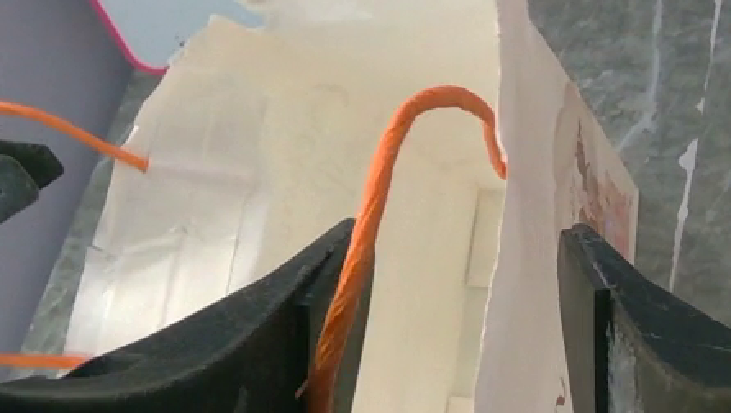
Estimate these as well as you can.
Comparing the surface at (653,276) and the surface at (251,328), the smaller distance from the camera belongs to the surface at (251,328).
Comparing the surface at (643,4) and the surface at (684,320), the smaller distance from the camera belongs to the surface at (684,320).
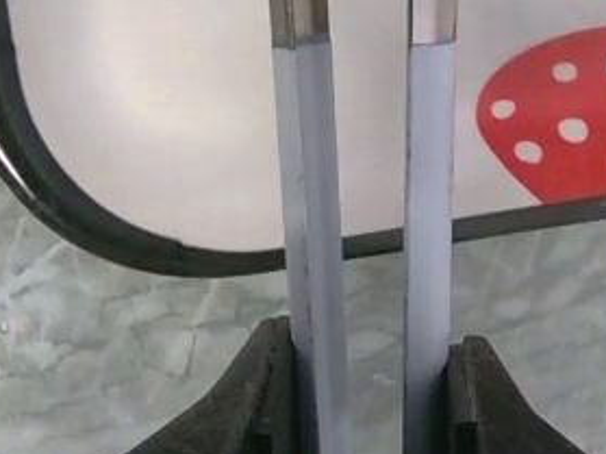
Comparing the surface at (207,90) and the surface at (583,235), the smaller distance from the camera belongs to the surface at (207,90).
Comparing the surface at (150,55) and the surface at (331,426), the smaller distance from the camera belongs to the surface at (331,426).
